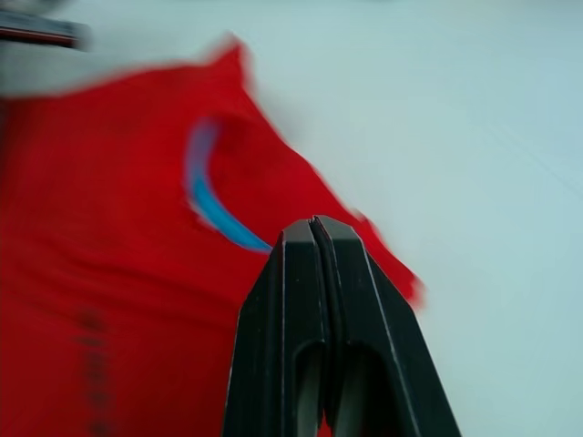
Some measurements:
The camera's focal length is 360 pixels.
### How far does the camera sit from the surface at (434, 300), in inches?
Approx. 6.3 inches

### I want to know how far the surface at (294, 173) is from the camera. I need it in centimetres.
Approx. 18.4 centimetres

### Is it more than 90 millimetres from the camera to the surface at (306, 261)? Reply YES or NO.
NO

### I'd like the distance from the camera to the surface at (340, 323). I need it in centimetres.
Approx. 5.8 centimetres

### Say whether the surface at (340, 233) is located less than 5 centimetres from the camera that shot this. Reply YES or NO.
NO

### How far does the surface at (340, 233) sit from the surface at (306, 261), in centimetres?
Approx. 1.2 centimetres

